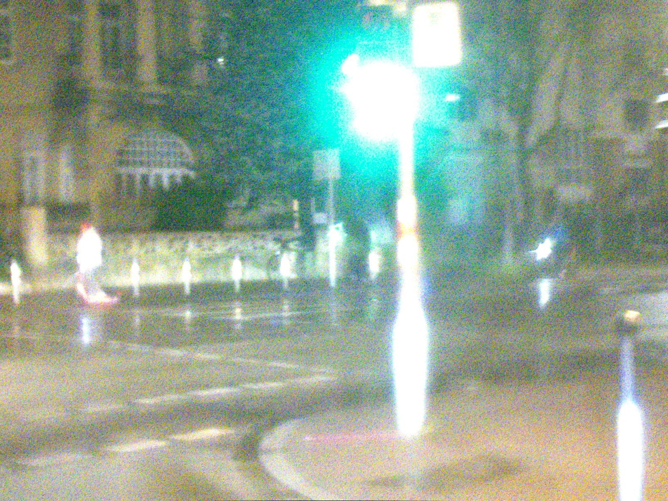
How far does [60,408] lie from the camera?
12.6 m

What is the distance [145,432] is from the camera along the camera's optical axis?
435 inches

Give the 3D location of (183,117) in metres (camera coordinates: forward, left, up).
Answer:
(41.92, 4.43, 3.86)

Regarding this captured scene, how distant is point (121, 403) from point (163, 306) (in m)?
19.1

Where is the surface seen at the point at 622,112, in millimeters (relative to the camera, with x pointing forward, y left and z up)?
(61287, -12340, 5864)

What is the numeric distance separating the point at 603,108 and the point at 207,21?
77.4 feet

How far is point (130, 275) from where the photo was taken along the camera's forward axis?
117 ft

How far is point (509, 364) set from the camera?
54.0 feet

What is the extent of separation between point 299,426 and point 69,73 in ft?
105

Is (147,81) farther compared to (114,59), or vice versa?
(147,81)

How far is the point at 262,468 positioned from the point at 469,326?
2.02 metres

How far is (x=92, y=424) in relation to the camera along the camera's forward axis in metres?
11.5

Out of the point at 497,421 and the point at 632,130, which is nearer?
the point at 497,421

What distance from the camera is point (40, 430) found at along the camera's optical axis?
11.1m

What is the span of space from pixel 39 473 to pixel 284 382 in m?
5.32

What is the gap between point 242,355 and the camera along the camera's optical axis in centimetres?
1766

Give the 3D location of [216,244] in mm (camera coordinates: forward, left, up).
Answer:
(37623, 3107, 146)

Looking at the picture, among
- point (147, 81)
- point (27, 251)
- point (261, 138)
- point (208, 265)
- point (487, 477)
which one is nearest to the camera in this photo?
point (487, 477)

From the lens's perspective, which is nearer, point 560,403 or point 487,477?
point 487,477

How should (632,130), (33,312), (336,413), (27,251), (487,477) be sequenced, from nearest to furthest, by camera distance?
(487,477)
(336,413)
(33,312)
(27,251)
(632,130)

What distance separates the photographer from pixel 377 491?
856 centimetres

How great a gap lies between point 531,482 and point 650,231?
45106 mm

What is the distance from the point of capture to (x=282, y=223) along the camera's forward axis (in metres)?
46.8
